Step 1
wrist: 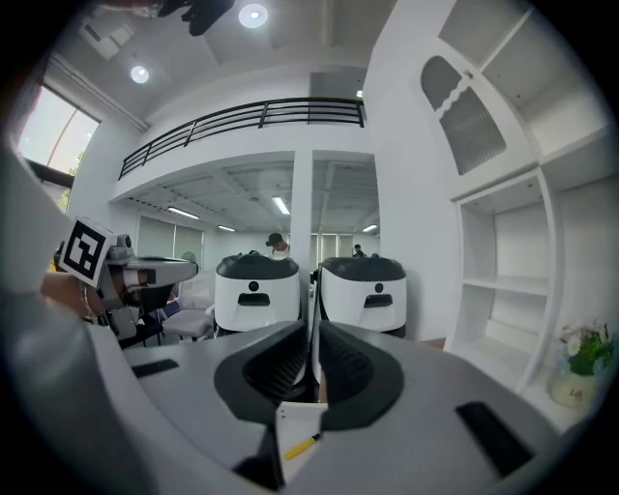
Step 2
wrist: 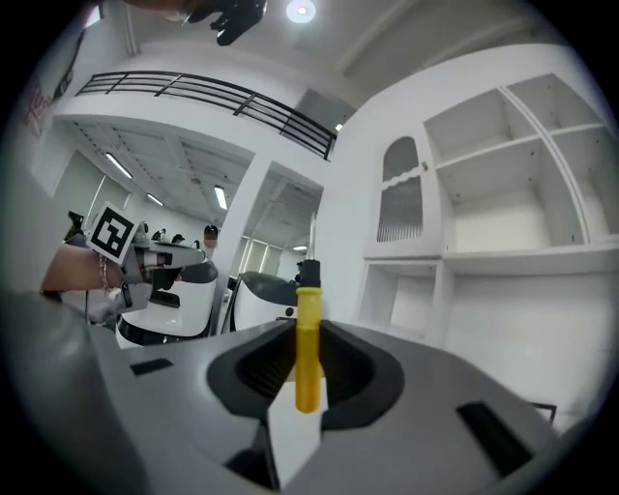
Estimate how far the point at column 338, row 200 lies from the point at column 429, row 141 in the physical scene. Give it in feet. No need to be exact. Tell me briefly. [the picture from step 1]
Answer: Around 10ft, point to point.
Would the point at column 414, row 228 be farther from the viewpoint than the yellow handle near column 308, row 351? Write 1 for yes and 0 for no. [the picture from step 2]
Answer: 1
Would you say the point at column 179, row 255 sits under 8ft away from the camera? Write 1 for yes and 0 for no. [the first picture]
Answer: 0
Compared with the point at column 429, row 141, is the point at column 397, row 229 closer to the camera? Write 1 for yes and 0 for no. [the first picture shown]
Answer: 0
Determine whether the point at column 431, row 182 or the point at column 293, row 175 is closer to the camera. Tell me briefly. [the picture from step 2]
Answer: Closer: the point at column 431, row 182
